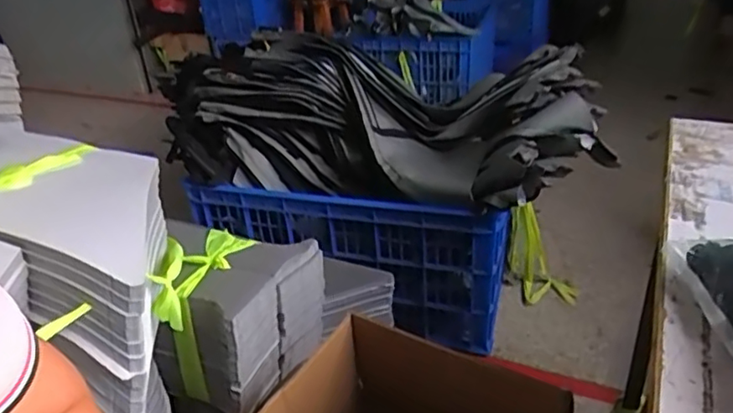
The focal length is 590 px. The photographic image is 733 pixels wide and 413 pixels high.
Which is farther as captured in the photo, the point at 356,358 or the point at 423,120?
the point at 423,120

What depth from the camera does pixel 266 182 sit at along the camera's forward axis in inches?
58.84

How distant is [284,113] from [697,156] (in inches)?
39.62

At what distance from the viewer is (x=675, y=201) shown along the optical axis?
2.234ft

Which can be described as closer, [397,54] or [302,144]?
[302,144]

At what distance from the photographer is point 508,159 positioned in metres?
1.209

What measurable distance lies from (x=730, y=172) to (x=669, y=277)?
0.270 metres

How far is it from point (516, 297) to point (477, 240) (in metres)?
0.431

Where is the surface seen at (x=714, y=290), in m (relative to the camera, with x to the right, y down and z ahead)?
(0.286, 0.069, 0.483)

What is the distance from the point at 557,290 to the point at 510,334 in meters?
0.229

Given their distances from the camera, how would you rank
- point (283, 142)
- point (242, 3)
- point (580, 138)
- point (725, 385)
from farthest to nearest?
1. point (242, 3)
2. point (283, 142)
3. point (580, 138)
4. point (725, 385)

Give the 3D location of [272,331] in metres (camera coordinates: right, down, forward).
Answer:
(-0.153, 0.204, 0.953)

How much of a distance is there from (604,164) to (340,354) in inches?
39.77

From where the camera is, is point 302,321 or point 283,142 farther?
point 283,142

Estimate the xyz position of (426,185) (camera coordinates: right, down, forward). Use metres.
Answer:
(0.137, -0.047, 1.343)

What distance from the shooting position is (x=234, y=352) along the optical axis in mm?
857

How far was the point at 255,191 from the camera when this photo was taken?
148.4 centimetres

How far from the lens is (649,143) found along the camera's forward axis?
93.96 inches

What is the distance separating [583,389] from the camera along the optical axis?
4.496ft

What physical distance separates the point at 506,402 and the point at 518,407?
1.7 cm

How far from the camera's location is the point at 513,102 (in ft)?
4.618

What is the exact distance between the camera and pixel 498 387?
2.614 feet

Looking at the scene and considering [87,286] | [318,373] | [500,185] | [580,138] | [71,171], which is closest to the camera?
[87,286]
